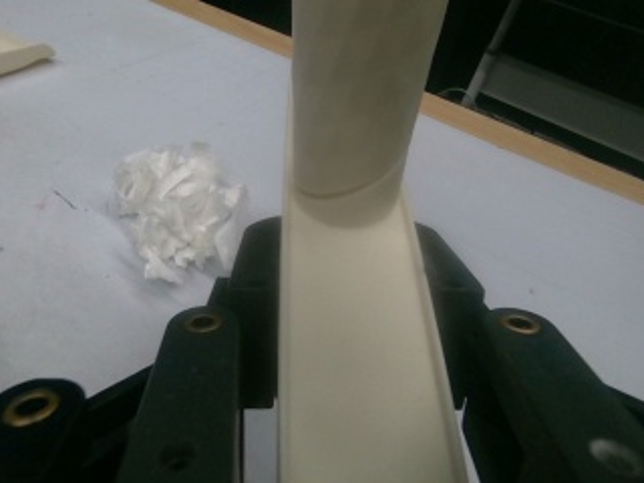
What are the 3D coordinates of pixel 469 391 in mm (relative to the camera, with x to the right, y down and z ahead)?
(25, 26, 76)

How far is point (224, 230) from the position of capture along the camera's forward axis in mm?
258

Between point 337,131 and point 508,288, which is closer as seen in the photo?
point 337,131

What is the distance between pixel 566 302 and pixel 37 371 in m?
0.29

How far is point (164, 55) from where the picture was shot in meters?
0.41

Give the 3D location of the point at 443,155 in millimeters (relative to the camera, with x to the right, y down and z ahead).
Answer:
(103, -72, 376)

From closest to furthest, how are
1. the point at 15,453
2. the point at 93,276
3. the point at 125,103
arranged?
the point at 15,453 → the point at 93,276 → the point at 125,103

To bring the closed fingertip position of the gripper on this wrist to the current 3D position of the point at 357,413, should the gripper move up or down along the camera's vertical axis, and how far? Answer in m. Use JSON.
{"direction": "down", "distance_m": 0.020}

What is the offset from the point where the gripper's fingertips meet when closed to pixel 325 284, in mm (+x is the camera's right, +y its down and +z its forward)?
(-3, 2, -30)

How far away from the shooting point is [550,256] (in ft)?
1.01

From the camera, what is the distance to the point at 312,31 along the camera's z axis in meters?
0.07

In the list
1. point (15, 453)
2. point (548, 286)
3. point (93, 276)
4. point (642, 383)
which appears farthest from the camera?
point (548, 286)

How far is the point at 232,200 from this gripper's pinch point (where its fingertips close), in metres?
0.18

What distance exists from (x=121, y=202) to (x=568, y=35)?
1558 mm

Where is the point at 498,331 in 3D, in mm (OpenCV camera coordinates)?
(28, 14, 71)

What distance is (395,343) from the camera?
7.6 cm

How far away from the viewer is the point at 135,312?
0.692 feet

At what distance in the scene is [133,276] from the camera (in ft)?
0.74

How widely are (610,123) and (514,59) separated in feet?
1.23

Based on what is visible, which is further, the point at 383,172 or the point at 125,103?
the point at 125,103

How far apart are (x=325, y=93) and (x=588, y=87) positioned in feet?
5.47

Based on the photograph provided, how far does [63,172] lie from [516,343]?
0.946ft

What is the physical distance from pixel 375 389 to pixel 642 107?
5.604ft

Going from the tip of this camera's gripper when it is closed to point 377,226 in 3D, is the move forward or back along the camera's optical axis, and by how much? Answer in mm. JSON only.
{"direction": "back", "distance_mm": 20}

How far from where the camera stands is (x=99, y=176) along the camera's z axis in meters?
0.28

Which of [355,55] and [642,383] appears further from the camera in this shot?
[642,383]

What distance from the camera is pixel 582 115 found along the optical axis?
1.49 metres
